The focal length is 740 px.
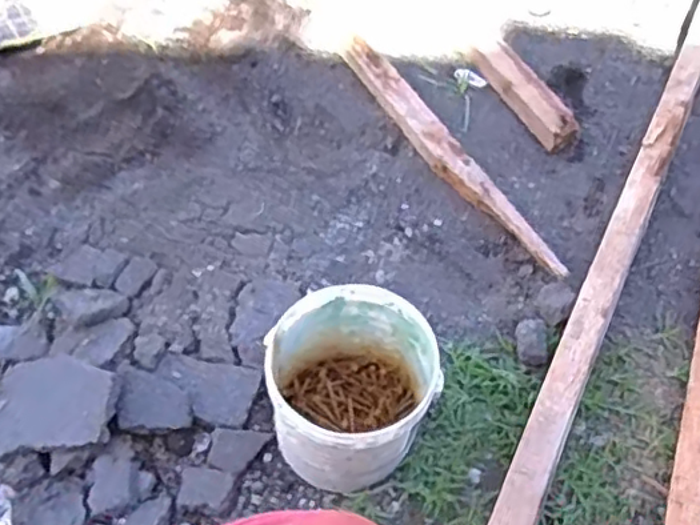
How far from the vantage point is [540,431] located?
2.659 ft

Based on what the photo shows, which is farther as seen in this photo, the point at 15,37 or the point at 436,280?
the point at 15,37

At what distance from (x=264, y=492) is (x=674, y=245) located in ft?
2.118

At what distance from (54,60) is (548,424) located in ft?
3.157

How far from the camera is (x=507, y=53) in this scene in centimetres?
116.5

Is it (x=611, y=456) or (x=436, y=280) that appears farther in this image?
(x=436, y=280)

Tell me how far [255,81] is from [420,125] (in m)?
0.286

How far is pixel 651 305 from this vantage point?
964 millimetres

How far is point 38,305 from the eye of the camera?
1036 mm

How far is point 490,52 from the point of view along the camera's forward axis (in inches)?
46.46

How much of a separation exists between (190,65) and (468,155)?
0.480 meters

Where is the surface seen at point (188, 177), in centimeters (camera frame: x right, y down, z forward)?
(-22.4, -11.8, 111.1)

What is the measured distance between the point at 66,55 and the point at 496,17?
2.297 feet

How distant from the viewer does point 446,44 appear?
1245mm

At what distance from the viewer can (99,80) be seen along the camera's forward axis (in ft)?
4.037

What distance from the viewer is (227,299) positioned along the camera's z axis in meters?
1.003

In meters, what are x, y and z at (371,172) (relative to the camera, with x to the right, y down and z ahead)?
(0.036, -0.132, 1.118)

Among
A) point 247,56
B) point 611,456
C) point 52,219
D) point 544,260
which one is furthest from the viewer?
point 247,56

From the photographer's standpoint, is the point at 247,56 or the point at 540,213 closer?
the point at 540,213

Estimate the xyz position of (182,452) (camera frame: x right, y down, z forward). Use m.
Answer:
(-0.200, 0.232, 0.921)

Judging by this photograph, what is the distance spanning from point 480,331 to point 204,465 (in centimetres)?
38.2

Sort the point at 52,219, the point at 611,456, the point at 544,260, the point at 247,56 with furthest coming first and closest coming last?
1. the point at 247,56
2. the point at 52,219
3. the point at 544,260
4. the point at 611,456

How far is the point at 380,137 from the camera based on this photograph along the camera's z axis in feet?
3.780
